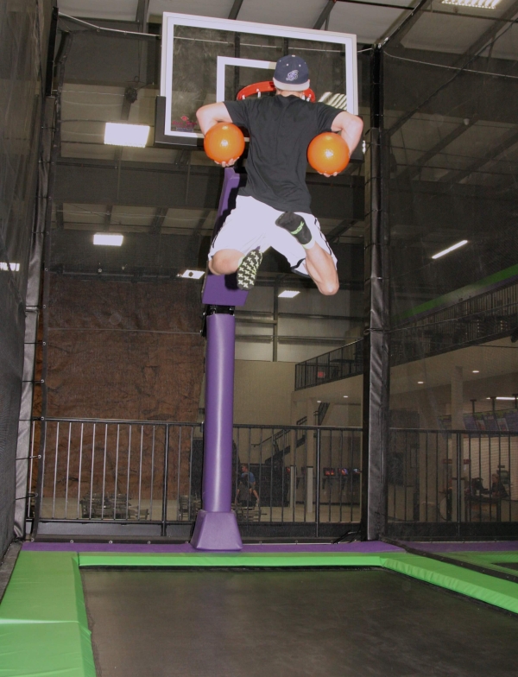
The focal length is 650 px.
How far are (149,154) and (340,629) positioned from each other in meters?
4.40

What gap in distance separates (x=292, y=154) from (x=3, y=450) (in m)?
1.82

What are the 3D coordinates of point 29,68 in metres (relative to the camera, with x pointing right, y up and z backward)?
(-1.12, 1.32, -3.19)

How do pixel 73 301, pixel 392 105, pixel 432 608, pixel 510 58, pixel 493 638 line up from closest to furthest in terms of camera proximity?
pixel 493 638 < pixel 432 608 < pixel 510 58 < pixel 392 105 < pixel 73 301

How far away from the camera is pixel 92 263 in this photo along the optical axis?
18.0 ft

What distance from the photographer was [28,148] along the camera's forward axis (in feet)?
11.4

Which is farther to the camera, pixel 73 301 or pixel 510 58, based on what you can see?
pixel 73 301

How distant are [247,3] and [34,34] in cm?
248

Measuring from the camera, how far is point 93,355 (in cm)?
550

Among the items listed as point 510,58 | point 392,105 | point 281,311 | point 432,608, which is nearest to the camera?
point 432,608

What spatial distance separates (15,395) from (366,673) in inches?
97.5

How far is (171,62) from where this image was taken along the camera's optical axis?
396cm

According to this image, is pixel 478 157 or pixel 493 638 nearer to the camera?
pixel 493 638

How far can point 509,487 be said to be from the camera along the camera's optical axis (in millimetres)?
3371

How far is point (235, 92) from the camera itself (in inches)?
158

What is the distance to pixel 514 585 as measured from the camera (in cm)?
275

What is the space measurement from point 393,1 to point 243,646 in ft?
16.3

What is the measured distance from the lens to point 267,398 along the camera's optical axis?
6438 mm

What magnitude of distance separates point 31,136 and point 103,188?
70.6 inches

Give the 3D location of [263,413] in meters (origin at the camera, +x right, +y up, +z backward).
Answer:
(0.05, -0.74, -6.40)

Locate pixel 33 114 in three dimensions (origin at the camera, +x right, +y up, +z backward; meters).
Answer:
(-1.25, 1.24, -3.60)

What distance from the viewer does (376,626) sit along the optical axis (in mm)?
2227

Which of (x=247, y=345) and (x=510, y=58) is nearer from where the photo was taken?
(x=510, y=58)
